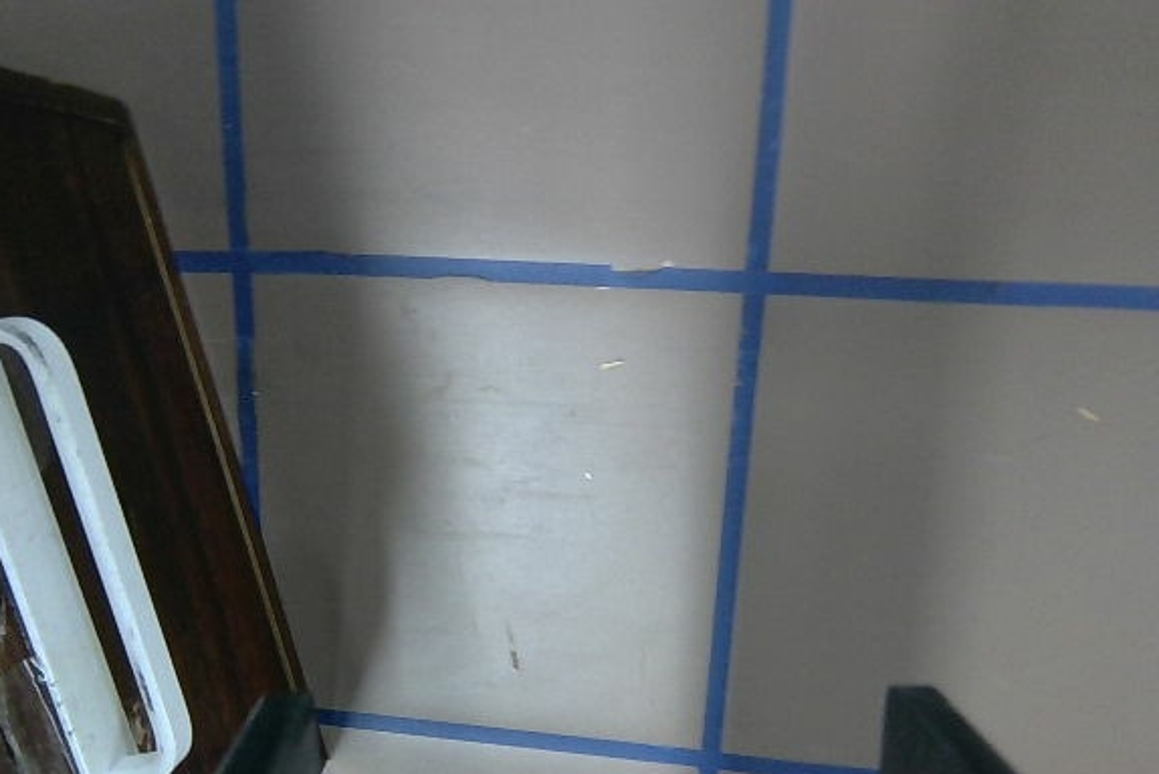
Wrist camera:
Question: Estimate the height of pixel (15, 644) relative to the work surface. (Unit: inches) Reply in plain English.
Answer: It's 6.9in up.

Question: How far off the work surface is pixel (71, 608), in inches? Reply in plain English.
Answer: Its height is 6.0in.

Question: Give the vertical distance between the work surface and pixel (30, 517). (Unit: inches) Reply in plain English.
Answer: It's 6.2in up.

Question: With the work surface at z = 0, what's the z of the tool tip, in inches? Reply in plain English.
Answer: The drop is 11.2in.

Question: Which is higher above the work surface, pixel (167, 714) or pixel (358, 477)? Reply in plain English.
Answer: Pixel (167, 714) is higher.

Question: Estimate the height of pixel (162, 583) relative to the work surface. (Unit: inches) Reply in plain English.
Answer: It's 3.6in up.

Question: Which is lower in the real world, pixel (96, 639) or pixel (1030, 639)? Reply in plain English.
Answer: It's pixel (1030, 639).

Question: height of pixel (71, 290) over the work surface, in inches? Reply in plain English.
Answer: It's 3.4in up.

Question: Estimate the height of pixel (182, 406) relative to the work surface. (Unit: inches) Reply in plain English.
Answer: Its height is 1.4in.

